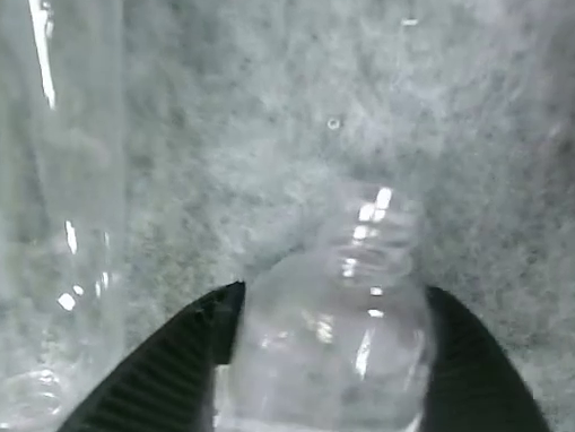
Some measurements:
the loose bottle located at 38,174 depth value: 130 millimetres
range to the surface at 505,112: 118 millimetres
camera-to-surface at 556,93 distance: 116 millimetres
distance from camera to the surface at 195,163: 128 millimetres
the surface at 452,136 depth: 121 millimetres
nearer item, the surface at 456,396 vs the surface at 260,165: the surface at 456,396
distance camera to the surface at 226,16: 113 millimetres
measured distance the loose bottle located at 38,174 to the surface at 226,16: 62 millimetres
